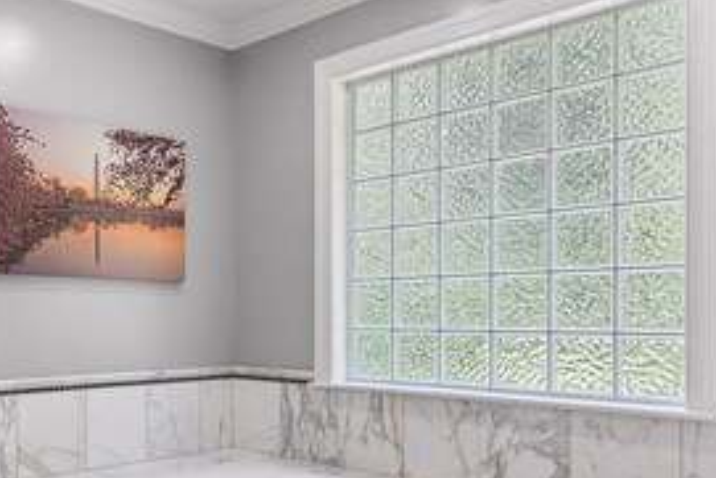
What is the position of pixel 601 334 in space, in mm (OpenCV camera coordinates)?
(728, 309, 2774)

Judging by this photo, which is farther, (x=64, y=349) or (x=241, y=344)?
(x=241, y=344)

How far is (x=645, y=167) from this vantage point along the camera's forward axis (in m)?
2.74

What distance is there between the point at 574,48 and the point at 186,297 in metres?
1.69

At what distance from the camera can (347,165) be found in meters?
3.41

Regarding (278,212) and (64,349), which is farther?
(278,212)

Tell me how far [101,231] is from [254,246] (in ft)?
2.44

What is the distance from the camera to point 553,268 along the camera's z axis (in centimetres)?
289

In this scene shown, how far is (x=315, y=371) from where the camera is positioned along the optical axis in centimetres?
329

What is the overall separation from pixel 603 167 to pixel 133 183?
5.46 ft

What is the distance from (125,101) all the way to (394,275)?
1.27m

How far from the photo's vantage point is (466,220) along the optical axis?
122 inches

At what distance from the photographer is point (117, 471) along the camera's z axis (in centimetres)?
296

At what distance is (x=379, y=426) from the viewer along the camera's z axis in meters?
3.08

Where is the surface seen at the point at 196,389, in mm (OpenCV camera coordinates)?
(-687, 642, 3422)

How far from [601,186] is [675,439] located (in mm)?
801

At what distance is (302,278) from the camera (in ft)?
11.2

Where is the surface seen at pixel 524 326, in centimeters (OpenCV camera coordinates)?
(53, 30, 293)

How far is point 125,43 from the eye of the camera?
3.28 metres

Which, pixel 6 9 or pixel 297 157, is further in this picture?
pixel 297 157

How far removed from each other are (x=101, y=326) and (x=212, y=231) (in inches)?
28.4
